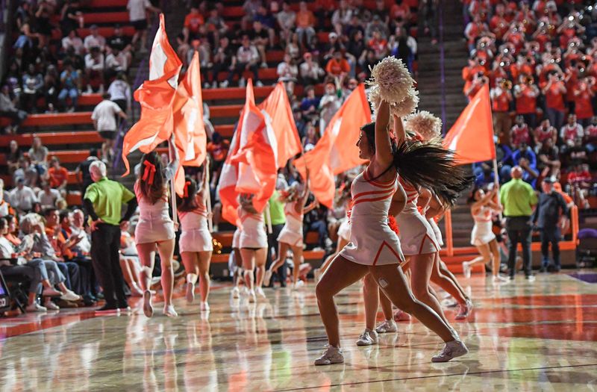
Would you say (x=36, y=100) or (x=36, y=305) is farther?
(x=36, y=100)

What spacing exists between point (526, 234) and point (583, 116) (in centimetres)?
579

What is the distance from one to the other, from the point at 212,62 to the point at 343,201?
1147 cm

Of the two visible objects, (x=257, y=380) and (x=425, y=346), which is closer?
(x=257, y=380)

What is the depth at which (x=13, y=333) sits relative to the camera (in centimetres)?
845

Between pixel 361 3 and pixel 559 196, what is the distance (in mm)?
9233

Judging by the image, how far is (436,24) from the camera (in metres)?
21.6

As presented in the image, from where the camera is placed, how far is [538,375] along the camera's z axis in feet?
15.8

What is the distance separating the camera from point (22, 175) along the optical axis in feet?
55.6

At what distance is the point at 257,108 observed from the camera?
11.5 meters

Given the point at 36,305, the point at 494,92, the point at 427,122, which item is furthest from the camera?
the point at 494,92

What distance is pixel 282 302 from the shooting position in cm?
1088

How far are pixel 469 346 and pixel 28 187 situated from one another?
1211cm

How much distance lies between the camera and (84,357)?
641 cm

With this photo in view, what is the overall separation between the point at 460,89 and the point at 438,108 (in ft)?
3.62

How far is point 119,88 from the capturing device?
760 inches

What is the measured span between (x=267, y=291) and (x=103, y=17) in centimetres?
1342

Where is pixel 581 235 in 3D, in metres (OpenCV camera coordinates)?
(5.71, 0.80, 16.14)

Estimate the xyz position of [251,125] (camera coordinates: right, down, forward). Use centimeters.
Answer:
(-66, -99, 1116)

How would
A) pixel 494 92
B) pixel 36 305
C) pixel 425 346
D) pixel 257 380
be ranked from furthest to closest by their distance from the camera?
pixel 494 92, pixel 36 305, pixel 425 346, pixel 257 380

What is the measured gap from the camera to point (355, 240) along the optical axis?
17.6 feet

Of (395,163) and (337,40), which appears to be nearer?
(395,163)

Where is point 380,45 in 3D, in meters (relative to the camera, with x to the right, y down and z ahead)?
(2.06, -3.77, 20.03)
